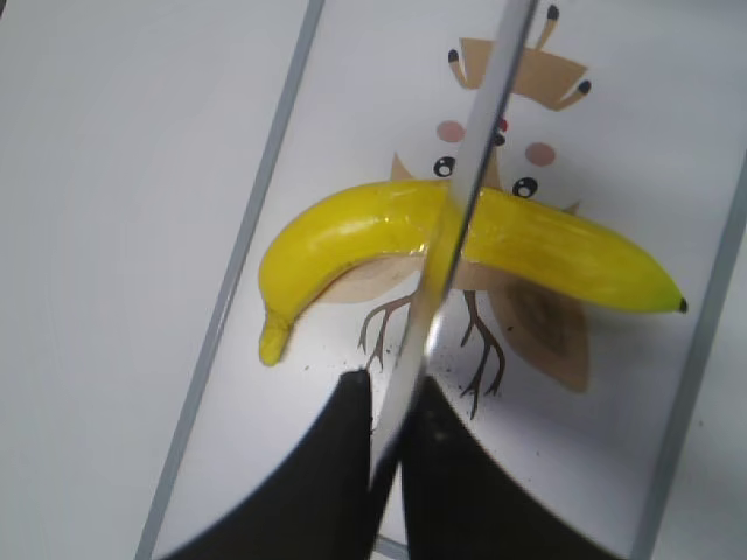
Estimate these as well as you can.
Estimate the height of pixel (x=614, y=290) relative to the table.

Its height is 3.2 cm.

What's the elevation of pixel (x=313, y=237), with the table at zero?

It's 3.6 cm up.

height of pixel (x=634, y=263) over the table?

It's 3.4 cm up.

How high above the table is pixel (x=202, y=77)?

Its height is 0.0 cm.

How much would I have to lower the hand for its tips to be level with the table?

I'd estimate 16.0 cm.

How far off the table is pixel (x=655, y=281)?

Its height is 3.2 cm.

